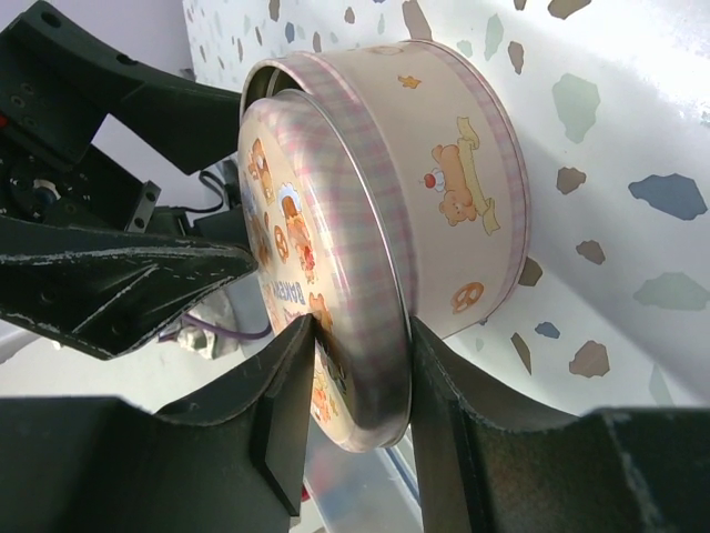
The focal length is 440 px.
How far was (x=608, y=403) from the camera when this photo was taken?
0.155 meters

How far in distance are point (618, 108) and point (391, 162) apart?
0.064 metres

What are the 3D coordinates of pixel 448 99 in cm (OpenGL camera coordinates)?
(2.8, 5.8, -14.5)

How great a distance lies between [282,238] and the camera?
5.81 inches

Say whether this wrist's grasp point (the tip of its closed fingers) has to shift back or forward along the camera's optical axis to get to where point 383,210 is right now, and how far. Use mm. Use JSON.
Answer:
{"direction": "back", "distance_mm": 27}

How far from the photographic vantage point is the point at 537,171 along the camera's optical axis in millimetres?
149

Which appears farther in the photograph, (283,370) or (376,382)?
(376,382)

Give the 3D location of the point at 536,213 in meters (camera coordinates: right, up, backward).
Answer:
(0.062, 0.021, -0.156)

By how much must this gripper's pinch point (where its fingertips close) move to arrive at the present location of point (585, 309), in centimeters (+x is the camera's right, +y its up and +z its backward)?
(7.8, 0.5, -0.1)

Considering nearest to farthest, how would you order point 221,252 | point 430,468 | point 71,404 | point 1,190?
point 71,404 → point 430,468 → point 221,252 → point 1,190

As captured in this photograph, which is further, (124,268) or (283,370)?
(124,268)

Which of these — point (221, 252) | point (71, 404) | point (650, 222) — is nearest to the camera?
point (71, 404)

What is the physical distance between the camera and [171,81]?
21.3cm

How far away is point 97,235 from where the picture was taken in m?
0.156

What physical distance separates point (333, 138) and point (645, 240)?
0.309 feet

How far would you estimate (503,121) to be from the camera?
0.150 meters

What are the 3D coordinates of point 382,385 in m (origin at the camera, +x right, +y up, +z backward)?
(0.005, -0.033, -0.129)

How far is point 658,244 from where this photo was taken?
0.400 ft

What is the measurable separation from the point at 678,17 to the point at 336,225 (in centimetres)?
9.5

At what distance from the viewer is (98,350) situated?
180 mm

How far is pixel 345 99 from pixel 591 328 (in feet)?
0.370

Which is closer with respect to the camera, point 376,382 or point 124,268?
point 376,382

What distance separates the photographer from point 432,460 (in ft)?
0.295

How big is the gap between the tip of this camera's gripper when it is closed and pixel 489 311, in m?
0.060

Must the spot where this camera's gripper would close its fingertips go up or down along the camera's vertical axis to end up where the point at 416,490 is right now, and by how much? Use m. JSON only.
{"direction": "down", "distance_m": 0.148}

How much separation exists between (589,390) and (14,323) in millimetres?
214

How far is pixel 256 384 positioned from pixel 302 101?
87 mm
